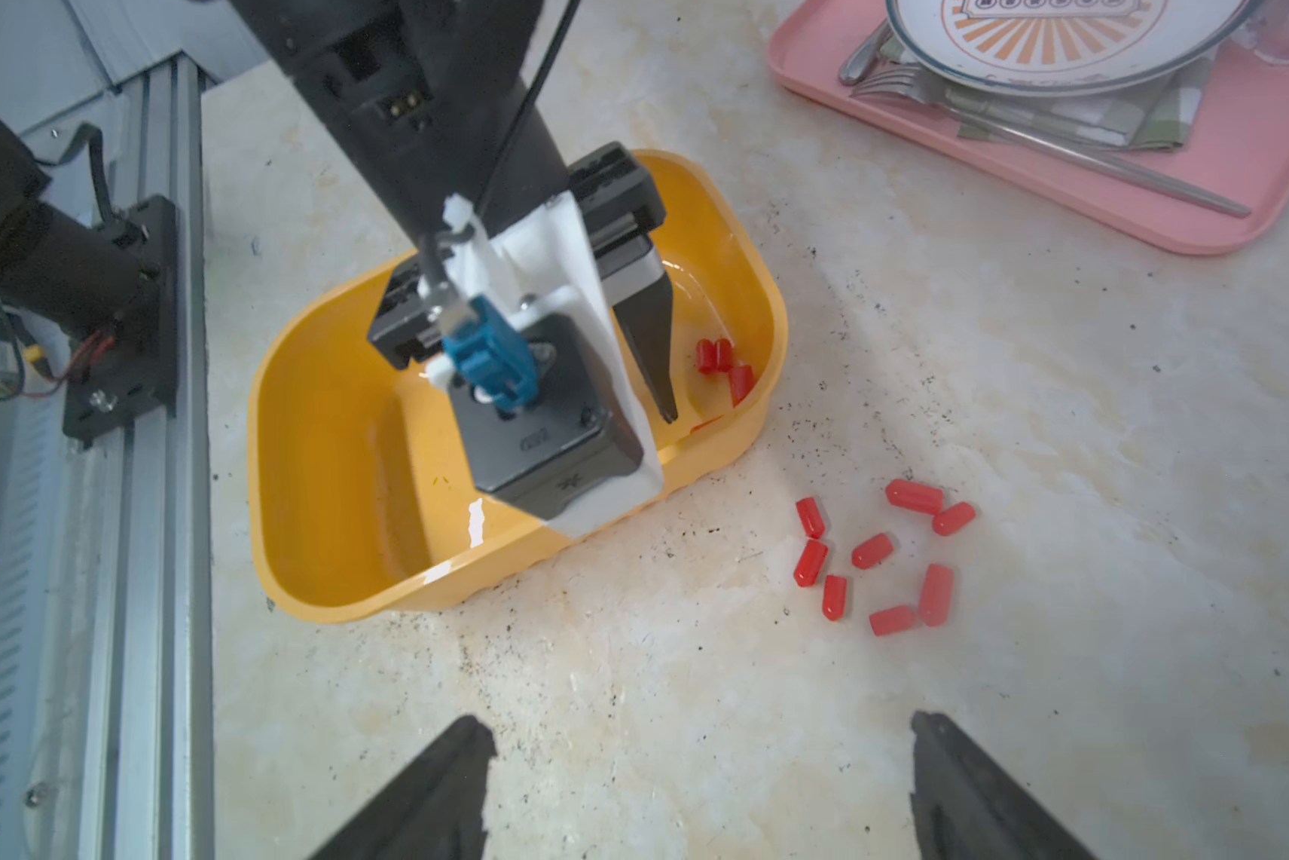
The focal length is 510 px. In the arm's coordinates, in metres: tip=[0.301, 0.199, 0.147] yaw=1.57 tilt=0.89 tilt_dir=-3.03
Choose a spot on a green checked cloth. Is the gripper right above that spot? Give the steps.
Green checked cloth: at (1143, 117)
Where the gripper would land: (753, 696)
Gap right in the picture ≈ 0.222 m
Gap up in the picture ≈ 0.265 m
Picture right, in the arm's axes = (cos(yaw), sin(yaw)) = (cos(1.57), sin(1.57)) = (0.001, 1.000)
Picture up, in the arm's axes = (-sin(yaw), cos(yaw)) = (-1.000, 0.001)
Move = gap right * picture right + gap up * picture up = 0.222 * (0.001, 1.000) + 0.265 * (-1.000, 0.001) = (-0.265, 0.222) m
Goal = tip + move = (0.301, 0.199) + (-0.265, 0.222) = (0.036, 0.421) m
Distance to move = sqrt((-0.265)^2 + 0.222^2) = 0.346 m
Lined up (within 0.02 m)? 0.346 >= 0.02, so no
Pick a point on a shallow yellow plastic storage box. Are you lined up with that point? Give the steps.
Shallow yellow plastic storage box: at (364, 494)
Where the gripper would land: (753, 696)
Gap right in the picture ≈ -0.204 m
Gap up in the picture ≈ 0.090 m
Picture right, in the arm's axes = (cos(yaw), sin(yaw)) = (cos(1.57), sin(1.57)) = (0.001, 1.000)
Picture up, in the arm's axes = (-sin(yaw), cos(yaw)) = (-1.000, 0.001)
Move = gap right * picture right + gap up * picture up = -0.204 * (0.001, 1.000) + 0.090 * (-1.000, 0.001) = (-0.090, -0.204) m
Goal = tip + move = (0.301, 0.199) + (-0.090, -0.204) = (0.211, -0.005) m
Distance to move = sqrt((-0.090)^2 + (-0.204)^2) = 0.223 m
Lined up (within 0.02 m)? 0.223 >= 0.02, so no
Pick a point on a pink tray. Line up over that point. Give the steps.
Pink tray: at (1268, 117)
Where the gripper would land: (753, 696)
Gap right in the picture ≈ 0.290 m
Gap up in the picture ≈ 0.267 m
Picture right, in the arm's axes = (cos(yaw), sin(yaw)) = (cos(1.57), sin(1.57)) = (0.001, 1.000)
Picture up, in the arm's axes = (-sin(yaw), cos(yaw)) = (-1.000, 0.001)
Move = gap right * picture right + gap up * picture up = 0.290 * (0.001, 1.000) + 0.267 * (-1.000, 0.001) = (-0.267, 0.290) m
Goal = tip + move = (0.301, 0.199) + (-0.267, 0.290) = (0.034, 0.489) m
Distance to move = sqrt((-0.267)^2 + 0.290^2) = 0.394 m
Lined up to begin with (within 0.02 m)? 0.394 >= 0.02, so no
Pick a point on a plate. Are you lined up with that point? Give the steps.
Plate: at (1057, 26)
Where the gripper would land: (753, 696)
Gap right in the picture ≈ 0.194 m
Gap up in the picture ≈ 0.336 m
Picture right, in the arm's axes = (cos(yaw), sin(yaw)) = (cos(1.57), sin(1.57)) = (0.001, 1.000)
Picture up, in the arm's axes = (-sin(yaw), cos(yaw)) = (-1.000, 0.001)
Move = gap right * picture right + gap up * picture up = 0.194 * (0.001, 1.000) + 0.336 * (-1.000, 0.001) = (-0.336, 0.194) m
Goal = tip + move = (0.301, 0.199) + (-0.336, 0.194) = (-0.035, 0.393) m
Distance to move = sqrt((-0.336)^2 + 0.194^2) = 0.388 m
Lined up (within 0.02 m)? 0.388 >= 0.02, so no
